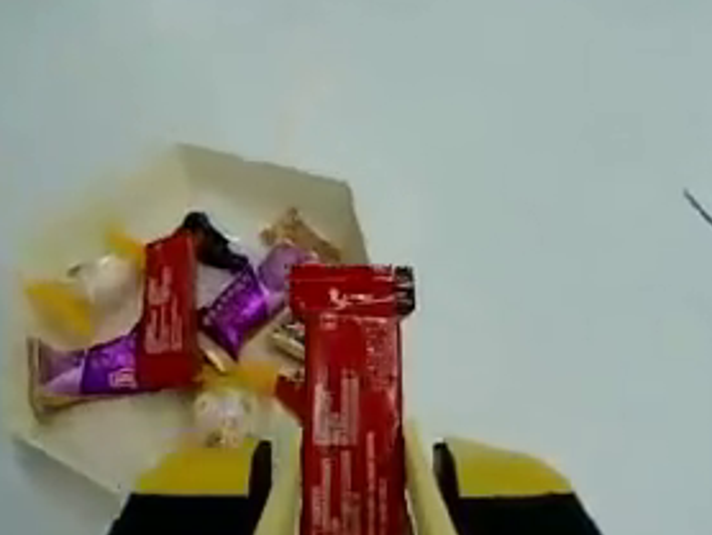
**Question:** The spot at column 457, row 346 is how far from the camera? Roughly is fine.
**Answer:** That's 28 centimeters.

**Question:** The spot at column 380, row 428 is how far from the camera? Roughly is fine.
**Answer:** That's 13 centimeters.

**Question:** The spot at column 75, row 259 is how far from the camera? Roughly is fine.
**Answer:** That's 30 centimeters.

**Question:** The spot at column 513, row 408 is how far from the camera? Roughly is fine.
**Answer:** That's 26 centimeters.

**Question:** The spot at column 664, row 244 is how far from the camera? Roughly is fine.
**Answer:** That's 32 centimeters.

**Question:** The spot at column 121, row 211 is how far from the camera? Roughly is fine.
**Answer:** That's 31 centimeters.

